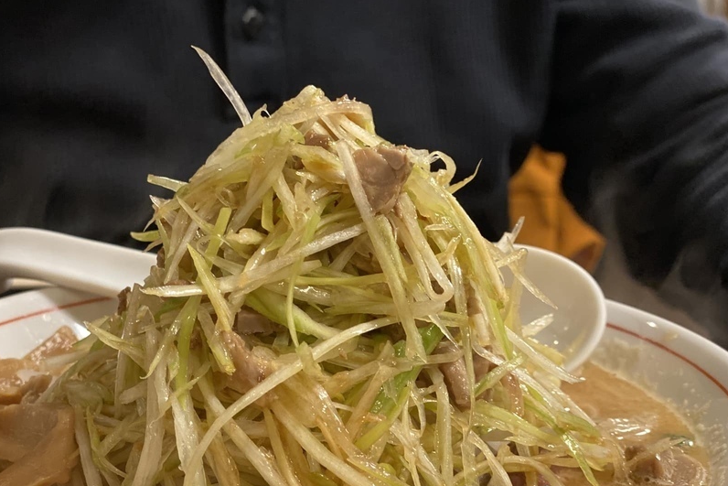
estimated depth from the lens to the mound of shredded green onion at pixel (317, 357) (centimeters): 25.0
